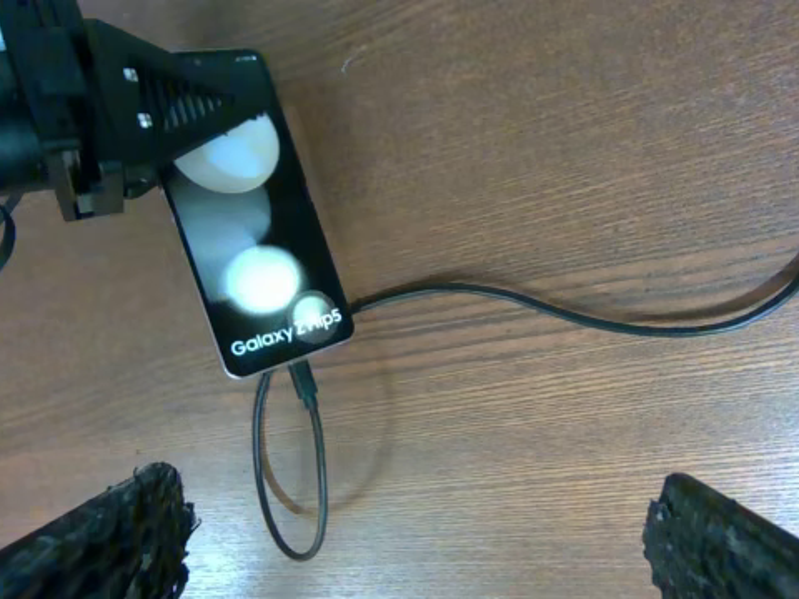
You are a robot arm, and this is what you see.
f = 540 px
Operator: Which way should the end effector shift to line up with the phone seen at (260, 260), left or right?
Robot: Left.
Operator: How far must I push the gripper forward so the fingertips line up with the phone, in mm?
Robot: 184 mm.
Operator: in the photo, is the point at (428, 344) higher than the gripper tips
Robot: Yes.
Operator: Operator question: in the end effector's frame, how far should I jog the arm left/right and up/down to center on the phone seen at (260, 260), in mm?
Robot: 84 mm to the left / 25 mm down.
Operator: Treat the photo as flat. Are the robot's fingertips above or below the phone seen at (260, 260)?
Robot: Below.
